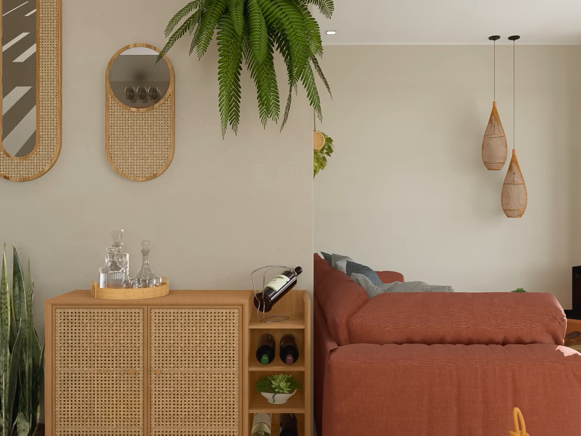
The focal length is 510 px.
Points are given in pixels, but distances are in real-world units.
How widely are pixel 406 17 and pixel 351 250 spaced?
2.05m

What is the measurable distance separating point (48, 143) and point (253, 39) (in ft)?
3.76

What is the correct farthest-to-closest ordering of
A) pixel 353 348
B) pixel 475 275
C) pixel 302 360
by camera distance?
pixel 475 275
pixel 302 360
pixel 353 348

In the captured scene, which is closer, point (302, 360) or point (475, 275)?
point (302, 360)

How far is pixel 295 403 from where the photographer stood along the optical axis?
2.18 m

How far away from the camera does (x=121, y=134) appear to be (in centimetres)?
242

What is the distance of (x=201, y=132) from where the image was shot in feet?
8.04

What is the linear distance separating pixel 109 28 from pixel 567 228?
4304mm

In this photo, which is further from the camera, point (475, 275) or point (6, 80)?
point (475, 275)

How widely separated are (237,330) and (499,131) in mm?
3419

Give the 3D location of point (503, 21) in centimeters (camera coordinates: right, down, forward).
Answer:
(175, -162, 423)

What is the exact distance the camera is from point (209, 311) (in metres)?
2.11

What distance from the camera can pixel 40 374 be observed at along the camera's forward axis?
2314 millimetres

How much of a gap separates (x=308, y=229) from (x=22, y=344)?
140cm

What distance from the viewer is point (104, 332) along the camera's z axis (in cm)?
208

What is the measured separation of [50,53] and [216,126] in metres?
0.88

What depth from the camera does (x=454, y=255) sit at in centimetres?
475

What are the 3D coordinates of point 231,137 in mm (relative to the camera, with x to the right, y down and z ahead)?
(-286, -389, 2460)

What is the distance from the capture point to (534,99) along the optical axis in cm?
480

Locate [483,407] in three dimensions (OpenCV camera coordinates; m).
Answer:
(0.67, 0.66, 1.79)

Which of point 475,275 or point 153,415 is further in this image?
point 475,275

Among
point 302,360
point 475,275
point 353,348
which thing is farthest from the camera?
point 475,275

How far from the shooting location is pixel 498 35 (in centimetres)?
456
